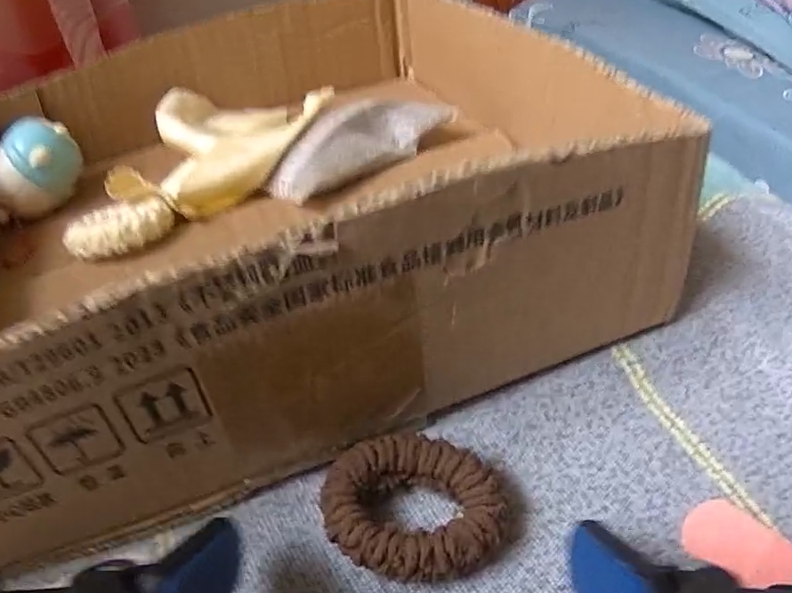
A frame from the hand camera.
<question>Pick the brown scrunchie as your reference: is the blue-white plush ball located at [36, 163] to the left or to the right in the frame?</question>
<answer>Left.</answer>
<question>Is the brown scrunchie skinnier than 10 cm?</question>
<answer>Yes.</answer>
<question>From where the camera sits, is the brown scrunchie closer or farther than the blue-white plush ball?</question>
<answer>Closer.</answer>
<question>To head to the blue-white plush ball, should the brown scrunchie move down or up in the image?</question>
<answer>Up.</answer>
